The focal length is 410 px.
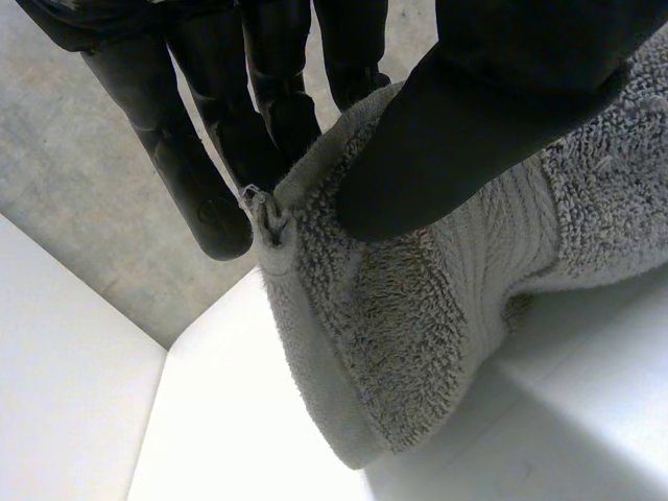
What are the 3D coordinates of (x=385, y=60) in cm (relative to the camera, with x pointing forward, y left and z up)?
(67.2, -8.3, 32.0)

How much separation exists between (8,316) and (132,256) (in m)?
0.212

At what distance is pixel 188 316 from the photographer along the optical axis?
70.0 centimetres

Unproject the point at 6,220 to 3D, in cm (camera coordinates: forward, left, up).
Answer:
(58.3, 47.1, 4.8)

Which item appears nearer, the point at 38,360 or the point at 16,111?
the point at 38,360

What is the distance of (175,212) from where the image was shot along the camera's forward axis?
654mm

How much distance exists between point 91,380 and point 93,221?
0.258 metres

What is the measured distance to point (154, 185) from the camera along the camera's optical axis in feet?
2.085

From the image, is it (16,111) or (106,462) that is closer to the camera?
(106,462)

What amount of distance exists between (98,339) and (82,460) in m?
0.200

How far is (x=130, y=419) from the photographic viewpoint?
19.38 inches

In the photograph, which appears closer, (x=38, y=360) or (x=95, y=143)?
(x=38, y=360)

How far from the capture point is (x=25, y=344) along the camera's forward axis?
447mm

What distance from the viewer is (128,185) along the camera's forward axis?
0.627 m

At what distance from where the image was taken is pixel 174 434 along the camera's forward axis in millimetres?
441

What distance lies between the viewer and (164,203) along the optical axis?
2.120ft

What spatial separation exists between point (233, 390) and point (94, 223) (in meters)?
0.380

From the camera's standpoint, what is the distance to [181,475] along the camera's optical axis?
37.4 cm

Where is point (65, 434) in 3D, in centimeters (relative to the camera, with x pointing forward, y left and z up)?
(40.4, 26.8, -18.0)

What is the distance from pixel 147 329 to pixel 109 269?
11.7 centimetres

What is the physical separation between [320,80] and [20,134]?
1.455ft
